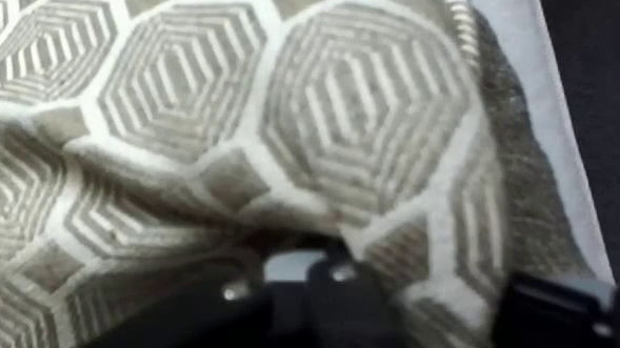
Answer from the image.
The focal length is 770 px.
1. Which one is more distant from the lens: the point at column 142, row 210 or the point at column 470, row 246?
The point at column 142, row 210
2. Range to the point at column 553, row 107? Roughly is fine.
780 millimetres
3. Can you see whether the point at column 102, row 343 or the point at column 143, row 179 is farther from the camera?
The point at column 143, row 179
4. Tell me the distance between the camera and the point at column 383, row 260. Roughly is fine.
131 millimetres
5. Find the distance between the point at column 143, row 179 and the point at column 470, row 246. Roughly is fine.
60 millimetres
6. Checking: how far is the point at column 553, row 107 from the point at column 102, row 343? Roughly is fine.
729 millimetres
7. Camera-to-point at column 518, row 289 range? Roughly is fine.
131 millimetres
